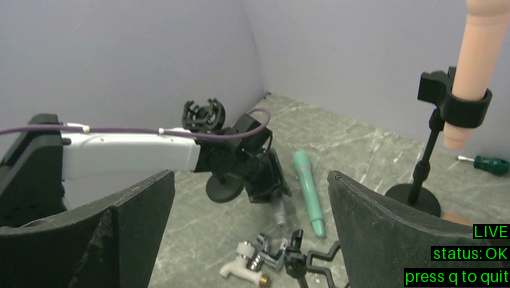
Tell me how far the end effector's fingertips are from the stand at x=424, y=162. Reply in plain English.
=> About 42.8 cm.
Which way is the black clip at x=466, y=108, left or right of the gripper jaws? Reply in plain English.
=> Right, I think.
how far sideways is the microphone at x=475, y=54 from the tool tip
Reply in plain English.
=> 24.1 cm to the right, more or less.
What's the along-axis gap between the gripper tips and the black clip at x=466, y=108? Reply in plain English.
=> Estimated 15.3 cm.
